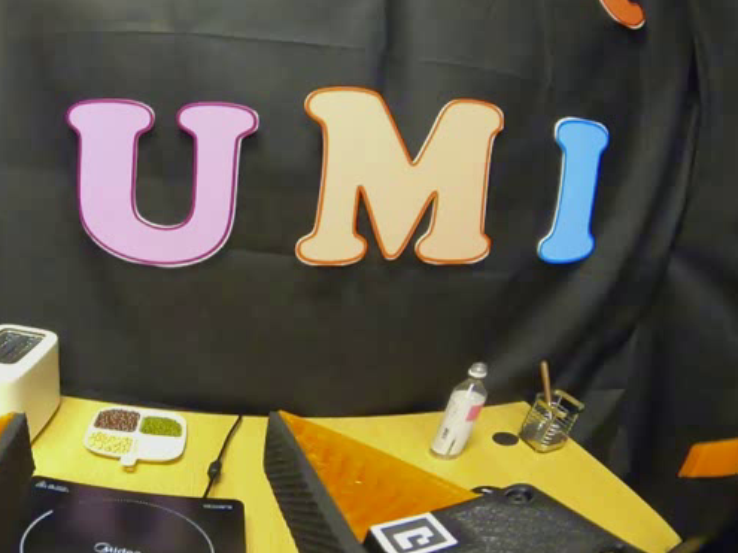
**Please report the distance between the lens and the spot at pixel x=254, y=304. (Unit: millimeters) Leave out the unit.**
732

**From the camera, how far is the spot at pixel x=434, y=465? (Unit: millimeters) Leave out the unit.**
736

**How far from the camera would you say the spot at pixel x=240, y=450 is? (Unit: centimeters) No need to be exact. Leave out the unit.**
69

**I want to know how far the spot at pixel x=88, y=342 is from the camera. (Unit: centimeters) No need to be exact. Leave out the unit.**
68

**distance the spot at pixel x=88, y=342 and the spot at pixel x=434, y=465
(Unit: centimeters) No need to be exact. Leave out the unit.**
62

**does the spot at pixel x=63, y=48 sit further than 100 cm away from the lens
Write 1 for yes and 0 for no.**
0

